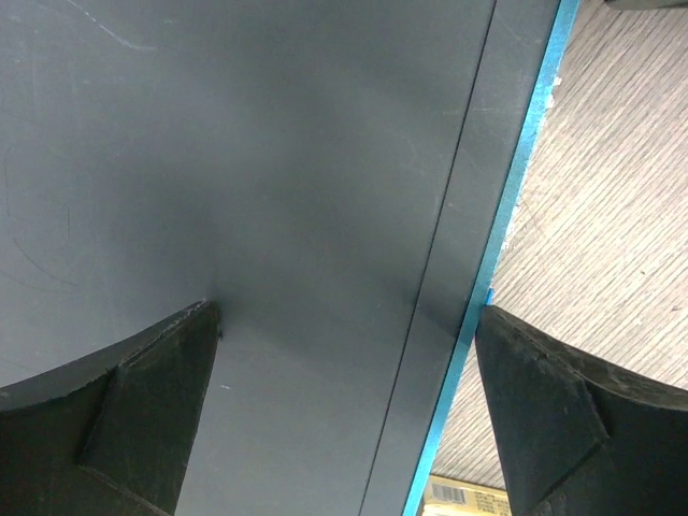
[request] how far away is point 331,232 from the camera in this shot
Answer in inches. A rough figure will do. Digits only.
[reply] 5
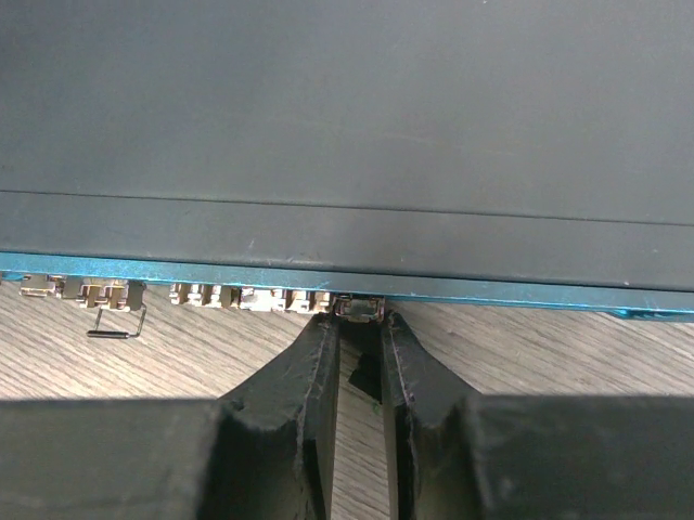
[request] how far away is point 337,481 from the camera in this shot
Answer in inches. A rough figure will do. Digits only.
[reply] 6
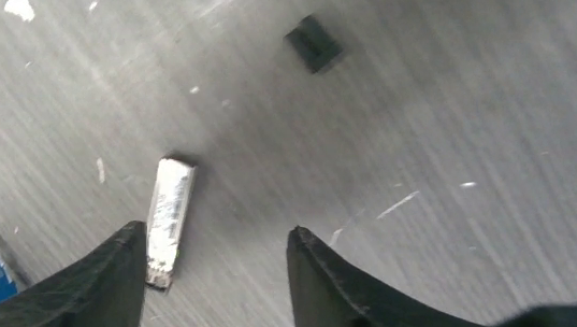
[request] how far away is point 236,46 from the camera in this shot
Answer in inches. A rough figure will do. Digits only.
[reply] 6
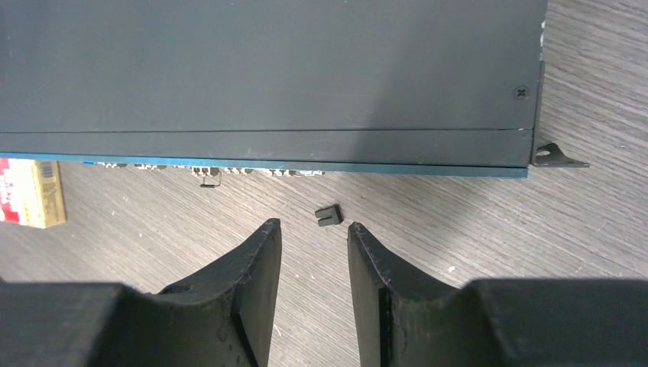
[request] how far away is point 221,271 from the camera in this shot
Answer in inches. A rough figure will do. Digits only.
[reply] 3
